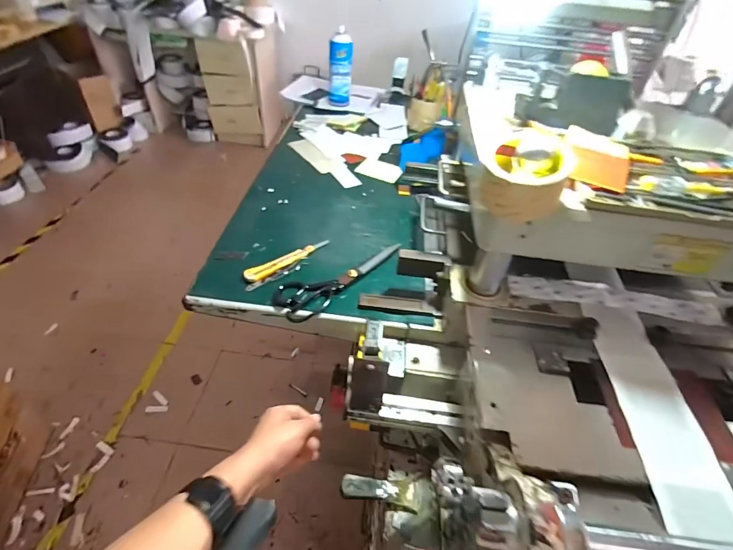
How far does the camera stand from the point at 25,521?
113.1 cm

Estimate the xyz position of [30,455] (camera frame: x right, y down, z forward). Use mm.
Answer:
(-1055, 567, 1199)

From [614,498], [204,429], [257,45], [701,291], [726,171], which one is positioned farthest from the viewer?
[257,45]

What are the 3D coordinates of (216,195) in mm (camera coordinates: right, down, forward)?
(-911, -482, 2320)

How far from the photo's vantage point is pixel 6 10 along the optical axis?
183.9 centimetres

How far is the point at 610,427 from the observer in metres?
0.42

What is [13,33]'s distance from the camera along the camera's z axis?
1.86m

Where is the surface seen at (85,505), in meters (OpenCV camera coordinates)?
(-0.856, 0.702, 1.164)

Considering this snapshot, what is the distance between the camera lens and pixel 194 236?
2072 mm

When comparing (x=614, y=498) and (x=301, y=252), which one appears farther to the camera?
(x=301, y=252)

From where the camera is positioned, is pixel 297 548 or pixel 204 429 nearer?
pixel 297 548

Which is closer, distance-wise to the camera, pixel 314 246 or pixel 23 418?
pixel 314 246

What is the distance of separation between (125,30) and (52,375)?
1968mm

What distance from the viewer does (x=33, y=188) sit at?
6.914ft

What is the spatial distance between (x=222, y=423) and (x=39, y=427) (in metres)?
0.55

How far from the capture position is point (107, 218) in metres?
2.06

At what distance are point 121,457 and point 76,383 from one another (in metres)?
0.38

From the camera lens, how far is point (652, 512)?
37.0 centimetres

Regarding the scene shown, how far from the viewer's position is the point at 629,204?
430mm

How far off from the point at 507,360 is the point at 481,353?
0.03m

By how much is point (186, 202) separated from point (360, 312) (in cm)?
200.7

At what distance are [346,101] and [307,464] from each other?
45.56 inches

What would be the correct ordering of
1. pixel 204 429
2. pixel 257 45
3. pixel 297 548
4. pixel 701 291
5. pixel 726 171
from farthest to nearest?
pixel 257 45 → pixel 204 429 → pixel 297 548 → pixel 701 291 → pixel 726 171
